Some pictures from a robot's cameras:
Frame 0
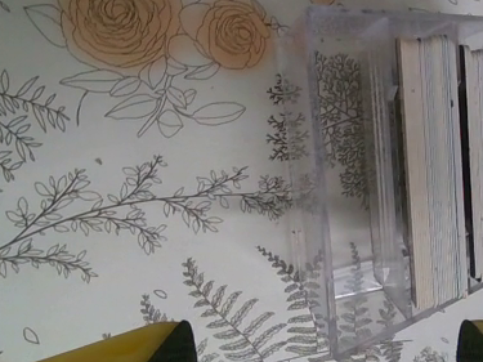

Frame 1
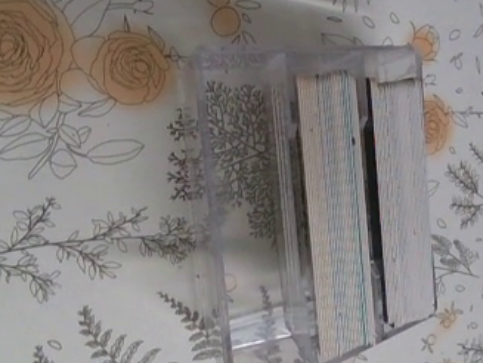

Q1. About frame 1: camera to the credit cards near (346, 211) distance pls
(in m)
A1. 0.173

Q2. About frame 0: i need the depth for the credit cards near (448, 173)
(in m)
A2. 0.158

